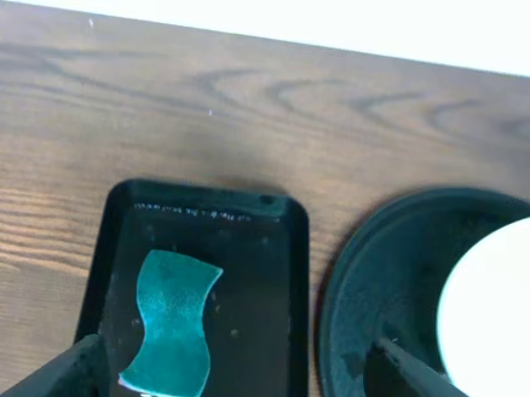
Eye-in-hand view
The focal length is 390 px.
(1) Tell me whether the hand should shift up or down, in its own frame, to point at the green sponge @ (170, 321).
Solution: down
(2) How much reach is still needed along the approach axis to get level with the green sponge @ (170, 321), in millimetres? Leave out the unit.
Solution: 182
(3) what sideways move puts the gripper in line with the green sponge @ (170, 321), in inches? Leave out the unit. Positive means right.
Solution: -2.2
